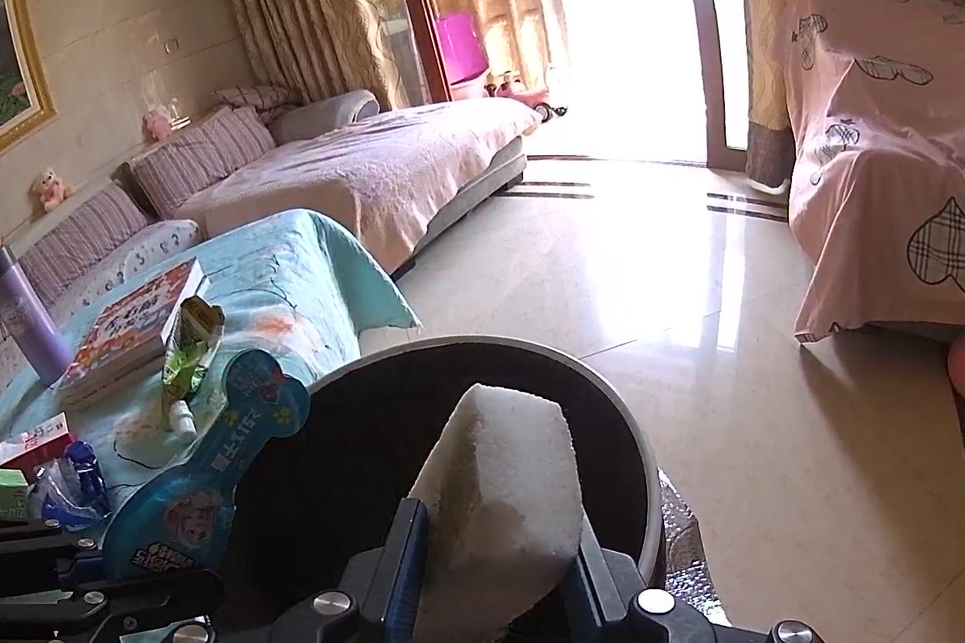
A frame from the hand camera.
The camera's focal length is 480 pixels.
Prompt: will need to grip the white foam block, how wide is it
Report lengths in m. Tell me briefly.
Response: I'd estimate 0.036 m.

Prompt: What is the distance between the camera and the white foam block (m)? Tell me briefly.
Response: Maybe 0.100 m.

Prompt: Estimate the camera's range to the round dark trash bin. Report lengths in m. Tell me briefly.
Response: Depth: 0.260 m.

